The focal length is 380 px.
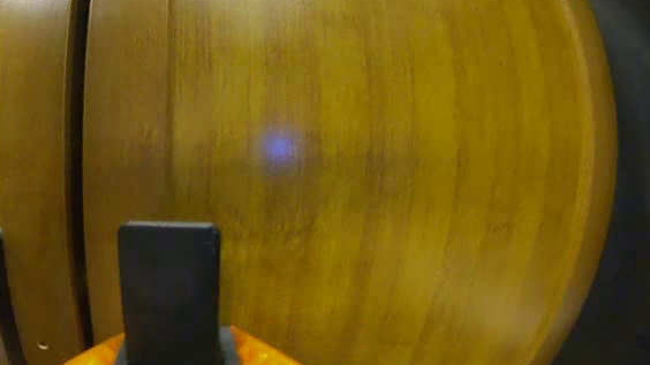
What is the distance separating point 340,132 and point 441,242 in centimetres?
7.3

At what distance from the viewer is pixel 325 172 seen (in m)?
0.142

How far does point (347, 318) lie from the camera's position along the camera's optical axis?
0.154 m

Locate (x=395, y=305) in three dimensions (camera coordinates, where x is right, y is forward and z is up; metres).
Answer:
(0.036, 0.160, -0.061)

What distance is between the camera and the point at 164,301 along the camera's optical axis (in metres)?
0.097

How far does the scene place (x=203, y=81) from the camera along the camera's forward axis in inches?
4.93

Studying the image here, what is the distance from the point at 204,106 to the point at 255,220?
5.2cm

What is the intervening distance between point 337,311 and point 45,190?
131 millimetres

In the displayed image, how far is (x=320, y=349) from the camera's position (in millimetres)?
154

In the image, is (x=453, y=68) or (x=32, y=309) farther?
(x=453, y=68)

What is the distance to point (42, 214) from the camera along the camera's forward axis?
4.07 inches

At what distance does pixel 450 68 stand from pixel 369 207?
0.078m

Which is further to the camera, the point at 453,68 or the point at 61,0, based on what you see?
the point at 453,68

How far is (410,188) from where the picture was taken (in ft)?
0.502

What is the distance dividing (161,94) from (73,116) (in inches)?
1.41

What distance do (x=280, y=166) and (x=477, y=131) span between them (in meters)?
0.094

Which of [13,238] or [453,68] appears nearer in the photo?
[13,238]

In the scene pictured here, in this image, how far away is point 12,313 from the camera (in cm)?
10.3

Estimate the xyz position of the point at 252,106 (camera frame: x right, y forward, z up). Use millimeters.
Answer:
(-25, 131, 32)

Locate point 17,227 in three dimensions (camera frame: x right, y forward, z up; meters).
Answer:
(-0.112, 0.101, -0.021)

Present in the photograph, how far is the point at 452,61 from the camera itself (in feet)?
0.502
